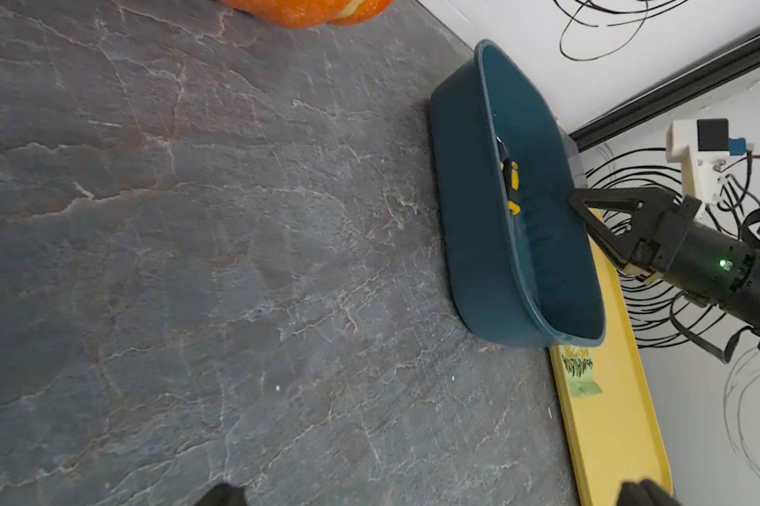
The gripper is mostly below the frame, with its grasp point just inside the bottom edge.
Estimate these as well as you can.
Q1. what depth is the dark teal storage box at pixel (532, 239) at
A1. 46.2 cm.

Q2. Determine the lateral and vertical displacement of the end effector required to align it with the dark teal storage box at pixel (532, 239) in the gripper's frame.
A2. 10.4 cm right, then 11.5 cm down.

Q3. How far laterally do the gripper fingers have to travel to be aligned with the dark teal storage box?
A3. 10.4 cm right.

